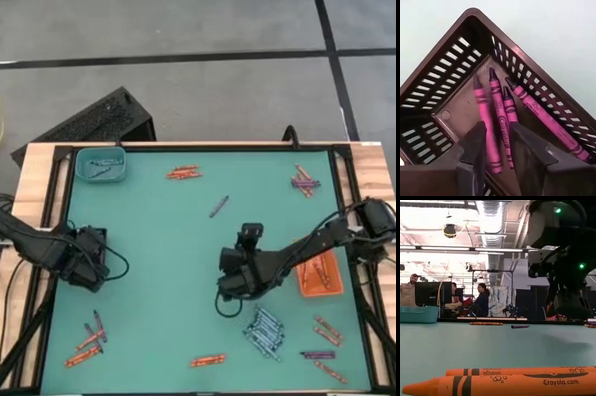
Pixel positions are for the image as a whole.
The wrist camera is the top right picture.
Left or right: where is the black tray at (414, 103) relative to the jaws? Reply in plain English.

To reach the black tray at (414, 103), the hand has to go left.

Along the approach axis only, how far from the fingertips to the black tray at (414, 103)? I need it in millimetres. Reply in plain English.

The gripper's remaining advance to be level with the black tray at (414, 103) is 28 millimetres.

